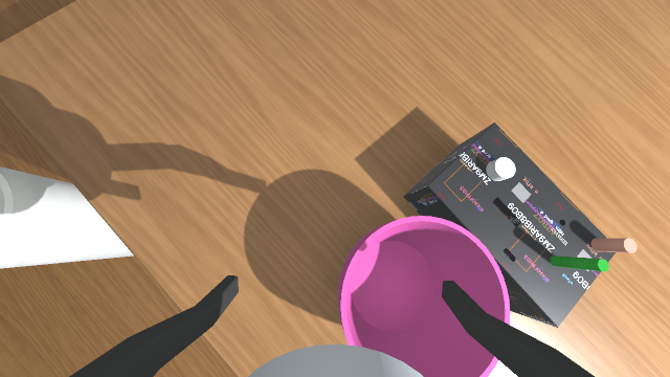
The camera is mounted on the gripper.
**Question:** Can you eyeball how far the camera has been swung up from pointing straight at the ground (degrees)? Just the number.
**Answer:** 12

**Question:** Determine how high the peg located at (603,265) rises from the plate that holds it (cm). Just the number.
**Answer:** 3.5

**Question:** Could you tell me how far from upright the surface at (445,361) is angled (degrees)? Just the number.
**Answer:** 6

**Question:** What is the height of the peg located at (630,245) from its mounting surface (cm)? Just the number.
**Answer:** 2.2

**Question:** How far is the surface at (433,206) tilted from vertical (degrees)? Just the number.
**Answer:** 0

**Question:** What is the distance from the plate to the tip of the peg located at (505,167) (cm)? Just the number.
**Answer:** 1.0

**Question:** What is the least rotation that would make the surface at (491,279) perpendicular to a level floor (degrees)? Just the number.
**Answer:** 1

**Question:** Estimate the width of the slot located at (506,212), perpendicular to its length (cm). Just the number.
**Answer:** 0.7

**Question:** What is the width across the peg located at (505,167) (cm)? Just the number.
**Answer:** 1.7

